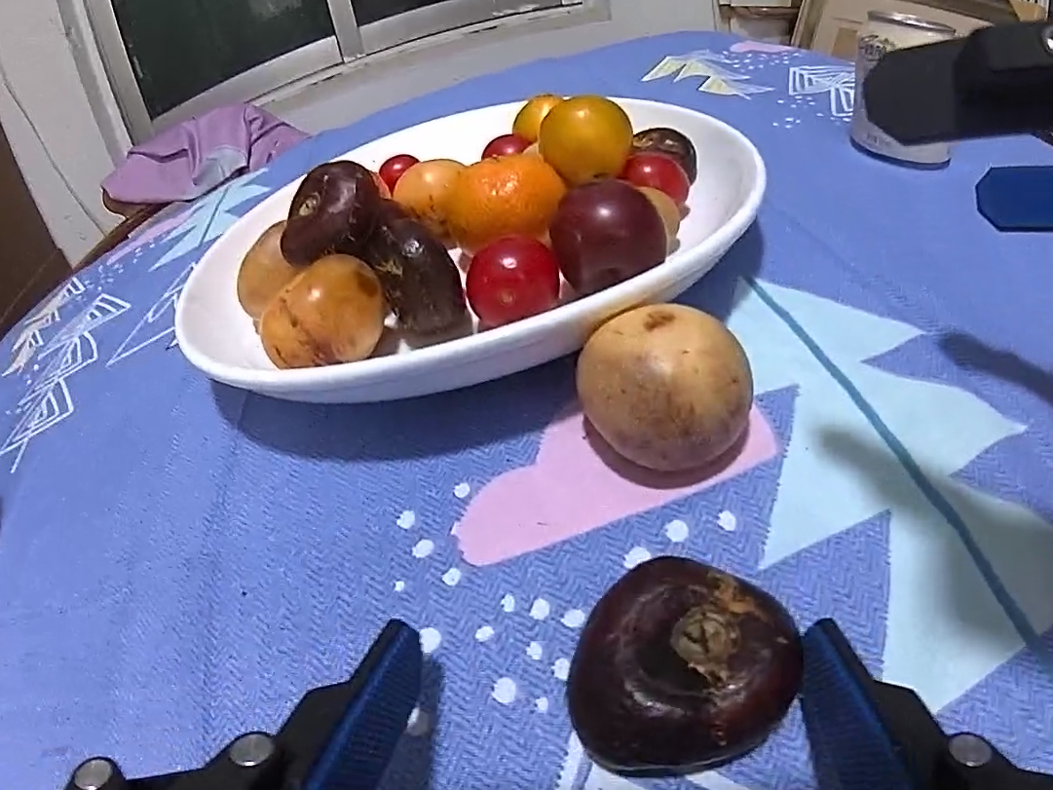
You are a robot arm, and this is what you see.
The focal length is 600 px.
Q1. Any idea how wide the tan round fruit at pixel (663,381) is? Answer in a sentence.
A1. It measures about 4 centimetres.

Q2. Which is closer: the tan round fruit at pixel (663,381), the dark fruit at pixel (685,671)? Tell me briefly.
A2. The dark fruit.

Q3. Which lies at a shorter distance from the camera: the cherry tomato at pixel (511,276) or the white oval plate? Answer in a sentence.
A3. The white oval plate sits closer.

Q4. From this vantage point, how far off is the purple cloth at pixel (192,157)? Tell me briefly.
A4. About 74 centimetres.

